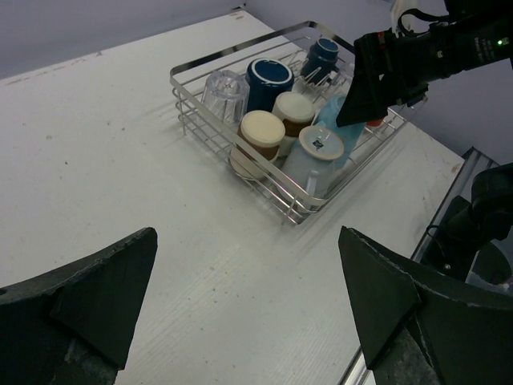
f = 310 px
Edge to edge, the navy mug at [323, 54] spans 66 mm.
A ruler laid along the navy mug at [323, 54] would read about 93 mm.
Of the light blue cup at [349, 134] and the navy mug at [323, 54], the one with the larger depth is the navy mug.
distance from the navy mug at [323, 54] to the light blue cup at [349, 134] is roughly 254 mm
